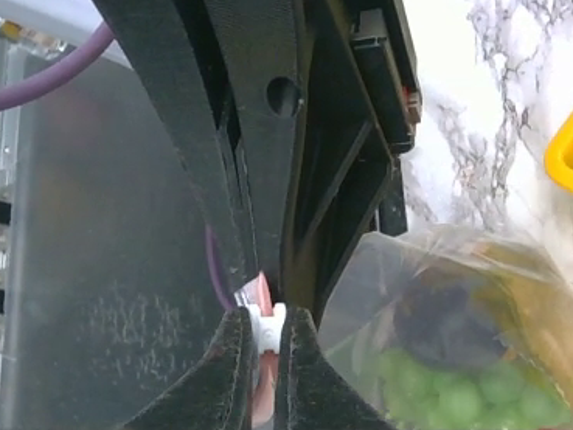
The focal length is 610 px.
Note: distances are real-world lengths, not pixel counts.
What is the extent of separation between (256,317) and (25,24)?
32.4 cm

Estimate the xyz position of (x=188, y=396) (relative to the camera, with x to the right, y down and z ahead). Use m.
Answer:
(-0.014, 0.027, 0.090)

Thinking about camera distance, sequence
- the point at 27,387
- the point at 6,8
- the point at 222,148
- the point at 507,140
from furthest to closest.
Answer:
the point at 27,387 > the point at 507,140 > the point at 6,8 > the point at 222,148

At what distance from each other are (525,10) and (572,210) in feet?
0.539

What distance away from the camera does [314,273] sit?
0.576 feet

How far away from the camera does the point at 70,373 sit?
664mm

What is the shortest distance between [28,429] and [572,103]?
0.643 m

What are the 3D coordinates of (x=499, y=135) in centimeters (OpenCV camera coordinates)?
(16.1, -6.0, 45.8)

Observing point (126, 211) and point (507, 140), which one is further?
point (126, 211)

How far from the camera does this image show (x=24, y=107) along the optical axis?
848mm

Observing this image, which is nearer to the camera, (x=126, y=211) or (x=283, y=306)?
(x=283, y=306)

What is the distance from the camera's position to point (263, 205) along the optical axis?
0.154 m

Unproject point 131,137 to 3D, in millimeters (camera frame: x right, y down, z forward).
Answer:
(-176, -87, 698)

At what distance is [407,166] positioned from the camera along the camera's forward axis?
495mm

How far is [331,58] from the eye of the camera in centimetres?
15.6

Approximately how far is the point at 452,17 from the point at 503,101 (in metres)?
0.092

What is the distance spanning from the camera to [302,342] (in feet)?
0.385

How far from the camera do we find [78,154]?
0.750 m

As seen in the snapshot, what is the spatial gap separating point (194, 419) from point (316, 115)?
0.108 meters

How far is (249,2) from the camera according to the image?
5.19 inches

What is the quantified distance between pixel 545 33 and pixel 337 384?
438mm

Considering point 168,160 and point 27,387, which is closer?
point 168,160

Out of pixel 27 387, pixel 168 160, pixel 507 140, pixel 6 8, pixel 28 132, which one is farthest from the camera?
pixel 28 132
